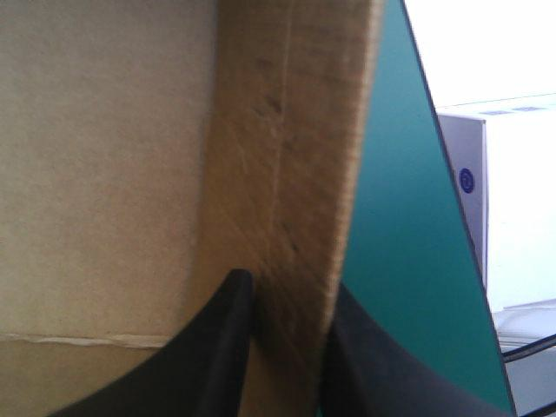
Along the camera's viewing axis, the point at x=244, y=316 is 9.1 cm out.
Going straight from the point at x=166, y=392 to the point at x=306, y=373 covers 4.4 cm.
Checking the point at x=507, y=78 against the point at x=354, y=322, the one with less depth is the point at x=354, y=322.
Measured point to point, the point at x=507, y=78 and the point at x=208, y=373 are 34.4 cm apart.
Seen from the camera, the point at x=208, y=373 lies at a depth of 7.1 cm.
